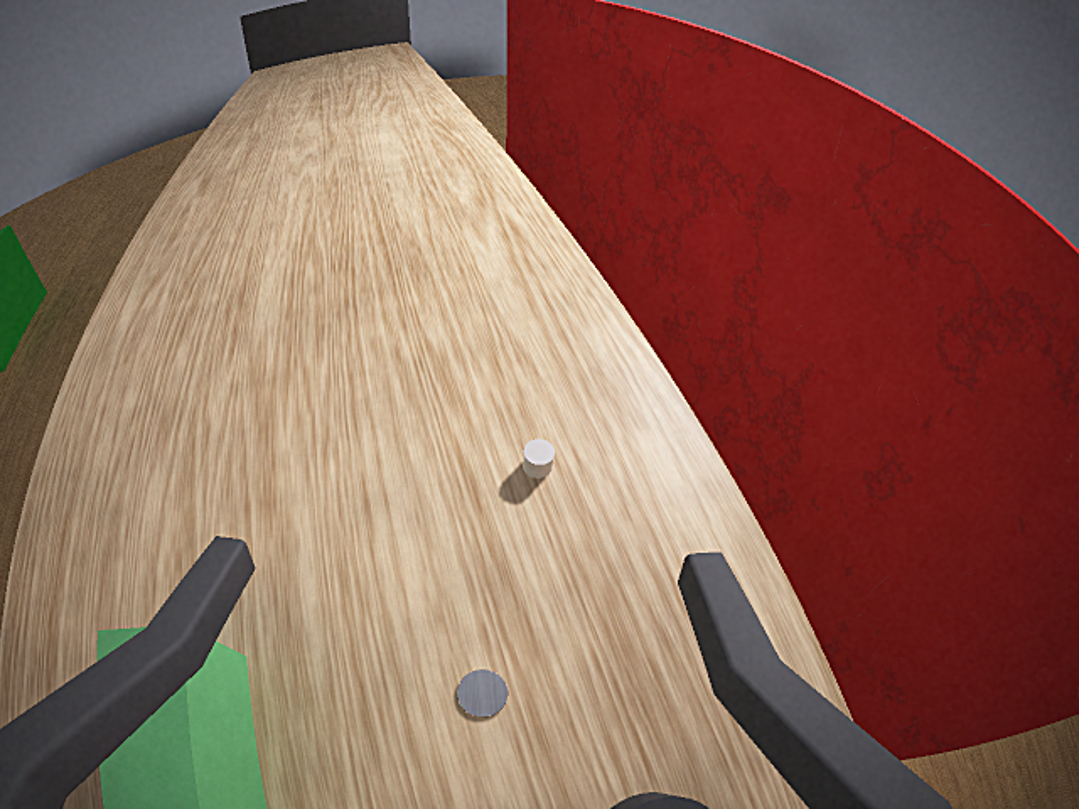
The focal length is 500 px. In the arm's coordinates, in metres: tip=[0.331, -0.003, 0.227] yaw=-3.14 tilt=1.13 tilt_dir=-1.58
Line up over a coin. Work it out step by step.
Coin: pixel (483, 693)
Where the gripper would land if lowered vertically: (481, 677)
Error right in the image ≈ 0.001 m
Error up in the image ≈ -0.008 m
Image right, in the arm's axes = (cos(yaw), sin(yaw)) = (cos(-3.14), sin(-3.14)) = (-1.000, -0.002)
Image up, in the arm's axes = (-sin(yaw), cos(yaw)) = (0.002, -1.000)
Move = error right × image right + error up × image up = 0.001 × (-1.000, -0.002) + (-0.008) × (0.002, -1.000) = (-0.001, 0.008) m
Goal = tip + move = (0.331, -0.003) + (-0.001, 0.008) = (0.330, 0.005) m
Length of the move = √((-0.001)² + 0.008²) = 0.008 m
Already lined up (within 0.02 m)? 0.008 < 0.02, so yes
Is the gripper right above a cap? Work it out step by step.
Cap: pixel (538, 459)
Where the gripper would land if lowered vertically: (481, 677)
Error right in the image ≈ 0.027 m
Error up in the image ≈ 0.115 m
Image right, in the arm's axes = (cos(yaw), sin(yaw)) = (cos(-3.14), sin(-3.14)) = (-1.000, -0.002)
Image up, in the arm's axes = (-sin(yaw), cos(yaw)) = (0.002, -1.000)
Move = error right × image right + error up × image up = 0.027 × (-1.000, -0.002) + 0.115 × (0.002, -1.000) = (-0.027, -0.115) m
Goal = tip + move = (0.331, -0.003) + (-0.027, -0.115) = (0.304, -0.118) m
Length of the move = √((-0.027)² + (-0.115)²) = 0.118 m
Lined up (within 0.02 m)? 0.118 ≥ 0.02, so no
